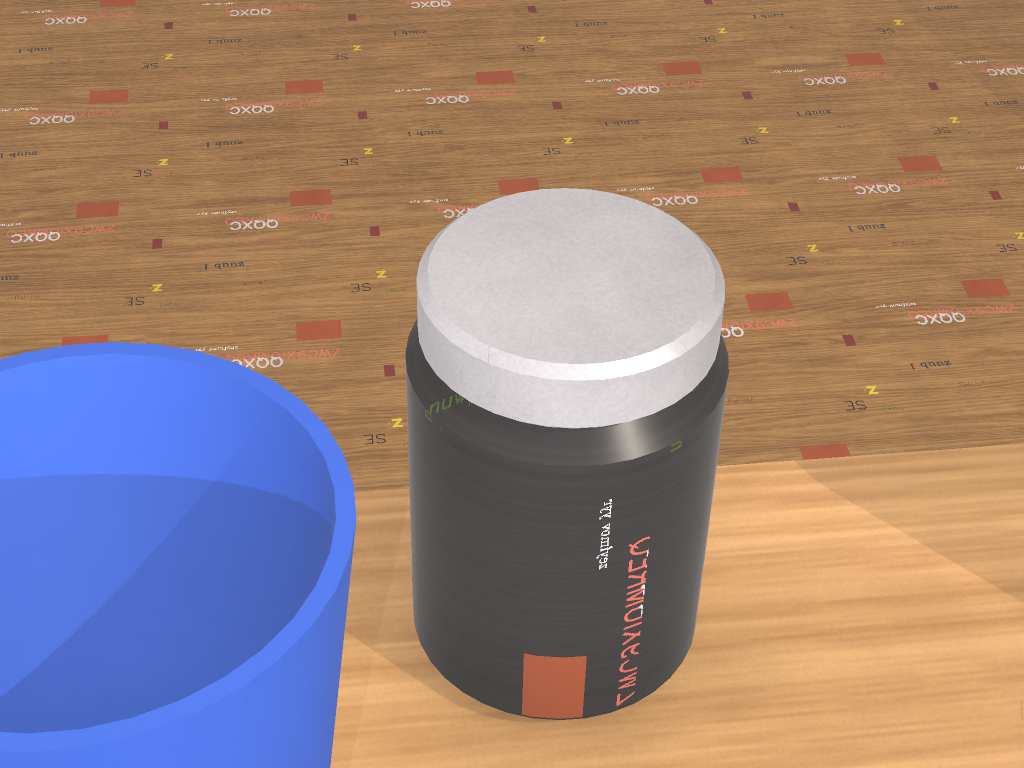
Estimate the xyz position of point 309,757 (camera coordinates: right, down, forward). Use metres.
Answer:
(-0.031, 0.057, 0.267)

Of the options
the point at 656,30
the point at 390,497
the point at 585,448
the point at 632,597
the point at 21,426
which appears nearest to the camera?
the point at 21,426

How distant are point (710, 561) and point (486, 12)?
1809 mm

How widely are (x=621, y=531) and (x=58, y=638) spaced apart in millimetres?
104

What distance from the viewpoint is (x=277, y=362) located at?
5.361ft

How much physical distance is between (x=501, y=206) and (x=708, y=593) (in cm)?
10.9

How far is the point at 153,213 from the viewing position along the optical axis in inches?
71.24

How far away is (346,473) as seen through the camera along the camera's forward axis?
264mm

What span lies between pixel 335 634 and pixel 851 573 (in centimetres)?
17.3

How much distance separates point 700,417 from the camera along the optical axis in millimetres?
318

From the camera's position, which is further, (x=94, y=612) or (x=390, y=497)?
(x=390, y=497)

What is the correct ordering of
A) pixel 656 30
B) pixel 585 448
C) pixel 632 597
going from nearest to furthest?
1. pixel 585 448
2. pixel 632 597
3. pixel 656 30

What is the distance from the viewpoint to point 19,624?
1.006 ft

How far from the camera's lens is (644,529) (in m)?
0.324

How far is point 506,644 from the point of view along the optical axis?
34.3 centimetres

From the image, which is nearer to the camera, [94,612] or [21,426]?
[21,426]

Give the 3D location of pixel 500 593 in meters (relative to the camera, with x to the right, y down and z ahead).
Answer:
(-0.002, 0.040, 0.334)

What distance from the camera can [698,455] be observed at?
0.323 meters

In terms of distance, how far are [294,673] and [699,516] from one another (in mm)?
116

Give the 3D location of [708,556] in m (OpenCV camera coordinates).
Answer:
(0.045, 0.040, 0.399)

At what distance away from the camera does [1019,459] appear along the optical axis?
42.5cm

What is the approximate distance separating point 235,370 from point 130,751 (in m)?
0.073

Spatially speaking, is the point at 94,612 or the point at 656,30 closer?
the point at 94,612
